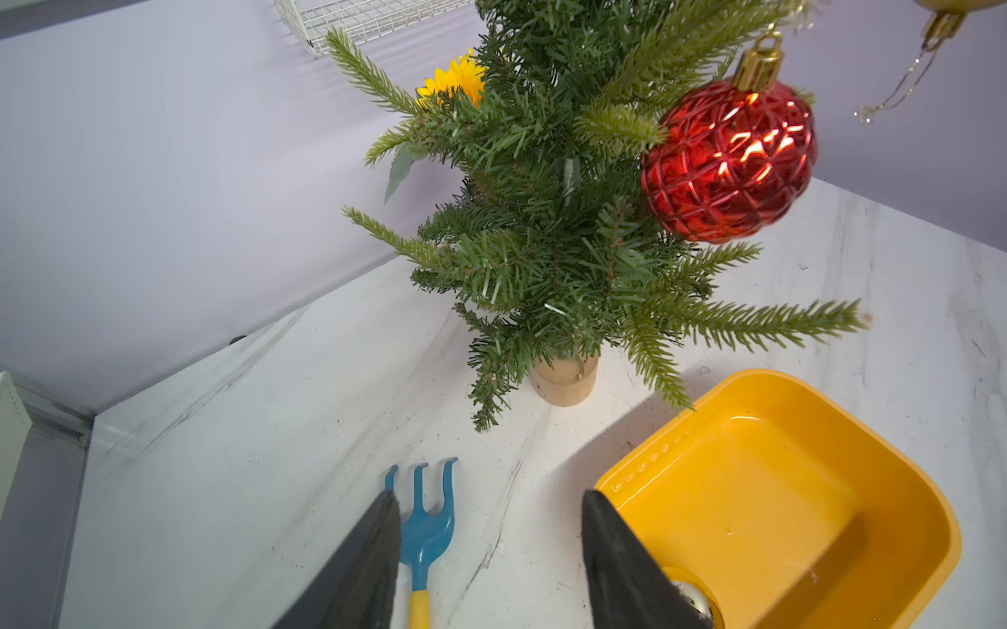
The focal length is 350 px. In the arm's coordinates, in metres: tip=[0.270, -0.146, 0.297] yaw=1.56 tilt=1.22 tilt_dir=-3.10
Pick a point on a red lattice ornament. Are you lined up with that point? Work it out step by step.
Red lattice ornament: at (730, 161)
Going straight down, the gripper lands at: (545, 612)
Offset right in the picture: about 0.088 m
Offset up in the picture: about 0.091 m
Picture right, in the arm's axes = (cos(yaw), sin(yaw)) = (cos(1.56), sin(1.56)) = (0.011, 1.000)
Picture up, in the arm's axes = (-sin(yaw), cos(yaw)) = (-1.000, 0.011)
Move = offset right * picture right + offset up * picture up = 0.088 * (0.011, 1.000) + 0.091 * (-1.000, 0.011) = (-0.090, 0.089) m
Target = tip + move = (0.270, -0.146) + (-0.090, 0.089) = (0.180, -0.057) m
Distance to move = sqrt((-0.090)^2 + 0.089^2) = 0.127 m
Lined up (within 0.02 m)? 0.127 >= 0.02, so no
